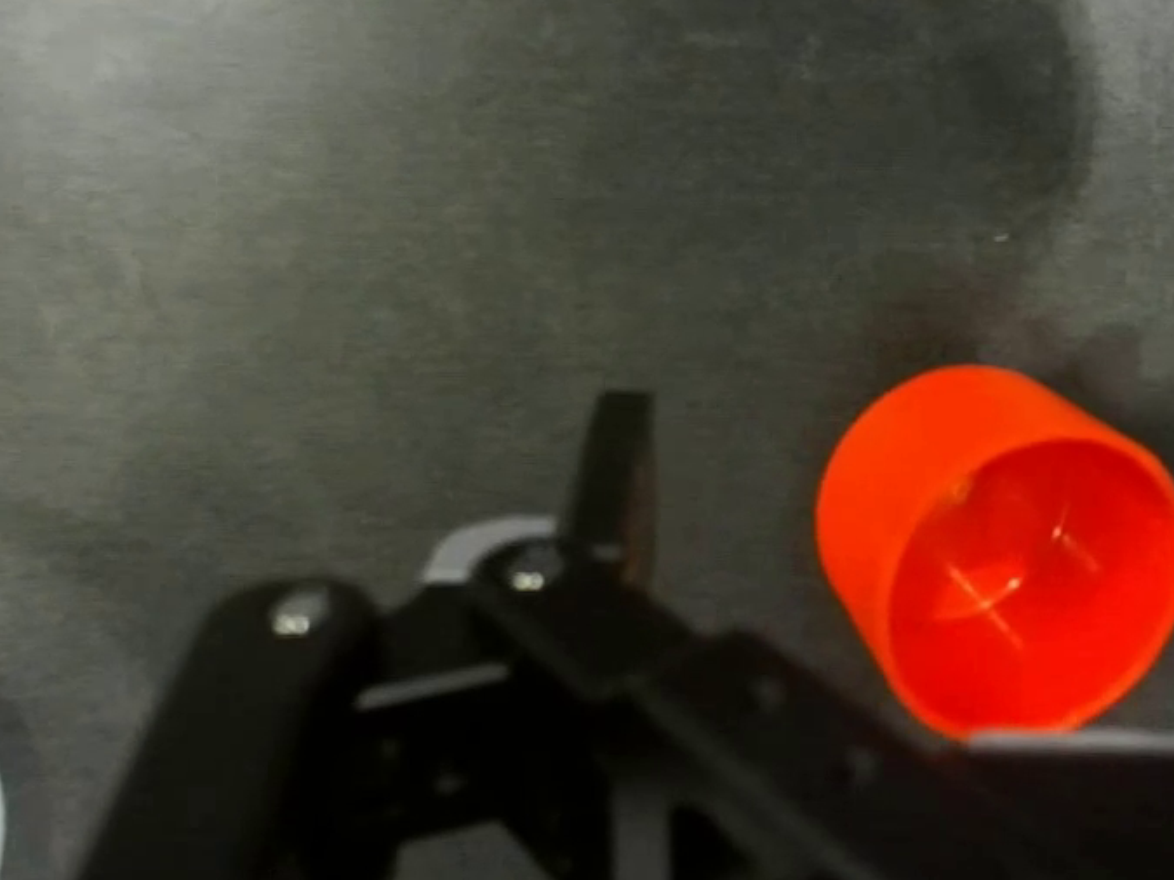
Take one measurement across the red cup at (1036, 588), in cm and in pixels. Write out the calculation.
Physical size ≈ 6.0 cm
Edge pixels: (862, 414), (1132, 684)
Apparent size = √((1132 - 862)² + (684 - 414)²) = 382 px
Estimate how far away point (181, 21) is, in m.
0.211
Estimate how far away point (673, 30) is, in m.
0.210
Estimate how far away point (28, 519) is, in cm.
23.7
